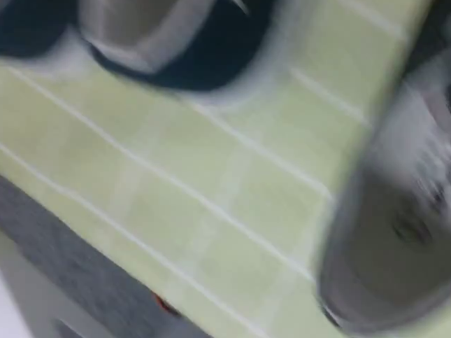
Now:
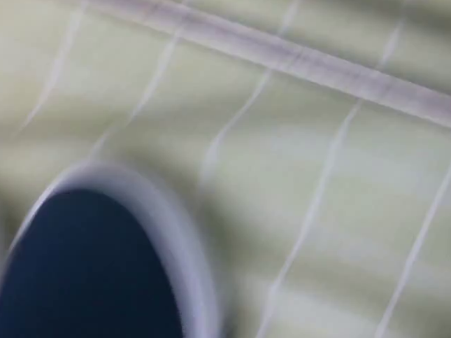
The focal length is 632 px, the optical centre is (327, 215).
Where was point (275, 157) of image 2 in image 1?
out of view
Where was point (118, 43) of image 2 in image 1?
out of view
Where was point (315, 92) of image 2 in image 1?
out of view
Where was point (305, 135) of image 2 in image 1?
out of view
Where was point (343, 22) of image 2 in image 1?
out of view
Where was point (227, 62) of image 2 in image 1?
out of view
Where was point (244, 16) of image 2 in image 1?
out of view
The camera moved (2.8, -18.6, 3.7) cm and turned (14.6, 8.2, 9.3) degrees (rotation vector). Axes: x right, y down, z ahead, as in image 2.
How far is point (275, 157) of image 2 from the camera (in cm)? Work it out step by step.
Same point in image 1: out of view, so can't triangulate
Depth ≈ 26.6 cm
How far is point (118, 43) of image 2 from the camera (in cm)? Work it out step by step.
Same point in image 1: out of view, so can't triangulate
Depth ≈ 30.3 cm
